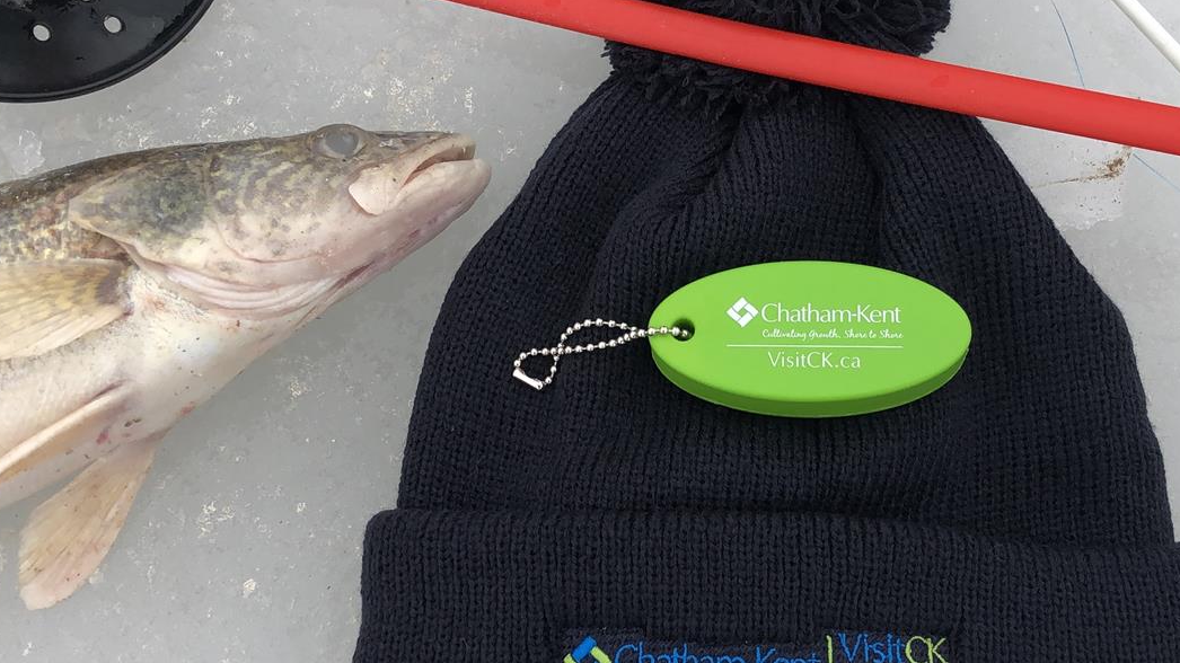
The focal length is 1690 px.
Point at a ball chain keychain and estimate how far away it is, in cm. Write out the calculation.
Location: (794, 339)
Endpoints: (512, 361), (967, 335)
Size in the image = √((967 − 512)² + (361 − 335)²) = 456 px
Actual size ≈ 11.6 cm
Distance from the camera = focal length × actual size / size in the image = 1690 × 11.6 / 456 = 43.0 cm
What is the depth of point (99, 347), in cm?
44.0
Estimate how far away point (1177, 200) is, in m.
0.513
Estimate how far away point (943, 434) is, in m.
0.448
